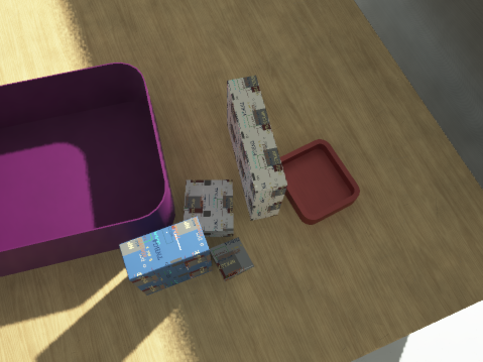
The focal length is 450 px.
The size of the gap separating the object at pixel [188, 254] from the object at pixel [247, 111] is 85 mm.
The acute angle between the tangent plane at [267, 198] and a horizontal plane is 90 degrees.
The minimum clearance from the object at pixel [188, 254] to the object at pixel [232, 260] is 5 mm.
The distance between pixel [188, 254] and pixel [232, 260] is 140 mm.
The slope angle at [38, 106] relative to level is 90 degrees.
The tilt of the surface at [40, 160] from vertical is 90 degrees.
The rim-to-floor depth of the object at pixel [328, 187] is 19 mm.
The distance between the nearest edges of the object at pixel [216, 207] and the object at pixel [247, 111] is 13 mm.
